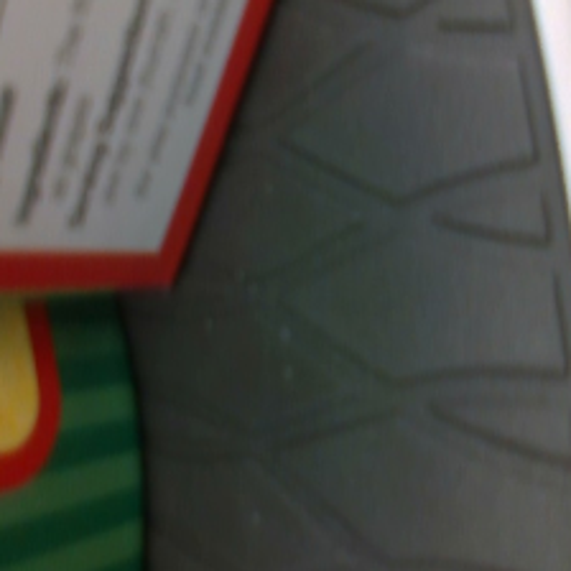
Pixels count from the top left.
- Find the distance between the dark grey ribbed shelf mat near <383, 319> and the camera. Report lengths in millimetres. Answer in JSON.
- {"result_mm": 53}
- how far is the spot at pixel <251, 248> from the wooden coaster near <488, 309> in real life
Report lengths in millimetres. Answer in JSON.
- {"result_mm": null}
